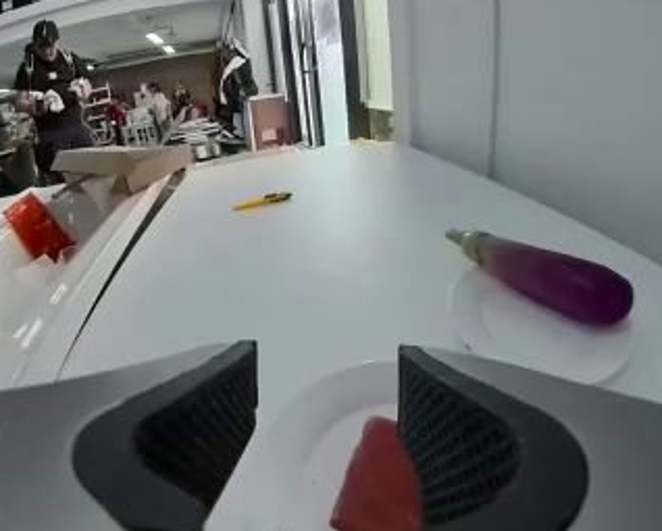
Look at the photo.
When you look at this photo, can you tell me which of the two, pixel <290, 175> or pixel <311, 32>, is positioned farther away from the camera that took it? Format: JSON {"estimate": "pixel <311, 32>"}
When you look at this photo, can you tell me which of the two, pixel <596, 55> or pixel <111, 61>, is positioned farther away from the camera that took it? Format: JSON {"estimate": "pixel <111, 61>"}
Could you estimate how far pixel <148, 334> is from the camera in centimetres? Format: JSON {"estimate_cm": 26.2}
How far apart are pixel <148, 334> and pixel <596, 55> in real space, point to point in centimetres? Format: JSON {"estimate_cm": 66.4}
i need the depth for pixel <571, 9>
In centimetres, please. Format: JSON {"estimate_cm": 30.7}
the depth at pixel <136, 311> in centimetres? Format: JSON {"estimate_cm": 28.8}
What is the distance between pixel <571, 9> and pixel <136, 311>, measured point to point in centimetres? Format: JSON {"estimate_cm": 70.9}
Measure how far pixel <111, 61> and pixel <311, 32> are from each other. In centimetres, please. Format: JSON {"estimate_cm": 420.0}
